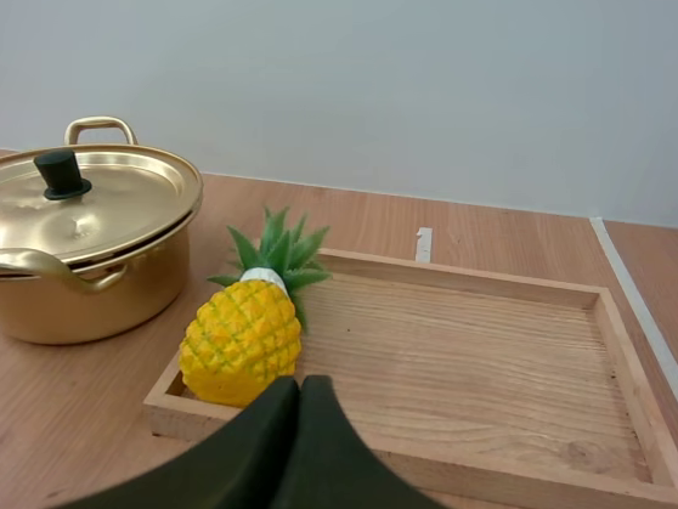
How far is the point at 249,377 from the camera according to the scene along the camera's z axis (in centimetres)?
21.9

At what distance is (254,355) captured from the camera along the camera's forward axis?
0.715 ft

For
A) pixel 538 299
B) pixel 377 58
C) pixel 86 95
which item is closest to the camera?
pixel 538 299

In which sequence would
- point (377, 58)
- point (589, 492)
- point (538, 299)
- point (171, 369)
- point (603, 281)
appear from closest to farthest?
point (589, 492) < point (171, 369) < point (538, 299) < point (603, 281) < point (377, 58)

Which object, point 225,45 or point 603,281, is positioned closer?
point 603,281

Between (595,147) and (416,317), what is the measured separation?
0.250m

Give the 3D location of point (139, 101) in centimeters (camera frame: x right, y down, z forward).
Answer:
(-20.2, -15.5, 48.5)

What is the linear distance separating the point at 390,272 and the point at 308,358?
9.8cm

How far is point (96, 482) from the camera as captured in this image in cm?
22.6

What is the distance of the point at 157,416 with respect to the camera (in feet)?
0.785

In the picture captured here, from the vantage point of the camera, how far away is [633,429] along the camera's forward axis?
0.242 meters

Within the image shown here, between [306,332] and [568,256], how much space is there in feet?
0.797

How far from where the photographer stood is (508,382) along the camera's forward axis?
0.271m

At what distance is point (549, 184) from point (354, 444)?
0.428 m

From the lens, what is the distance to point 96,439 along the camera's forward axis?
9.68 inches

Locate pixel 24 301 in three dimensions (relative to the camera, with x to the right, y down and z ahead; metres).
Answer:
(-0.173, 0.026, 0.263)

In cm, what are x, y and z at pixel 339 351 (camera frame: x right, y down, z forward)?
(0.1, 6.0, 28.9)

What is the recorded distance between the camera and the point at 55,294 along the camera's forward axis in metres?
0.262

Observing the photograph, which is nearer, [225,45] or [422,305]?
[422,305]

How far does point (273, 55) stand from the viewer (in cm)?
43.2

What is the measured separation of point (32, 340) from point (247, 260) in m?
0.145

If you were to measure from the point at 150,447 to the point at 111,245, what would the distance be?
10.9 cm

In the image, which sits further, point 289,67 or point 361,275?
point 289,67
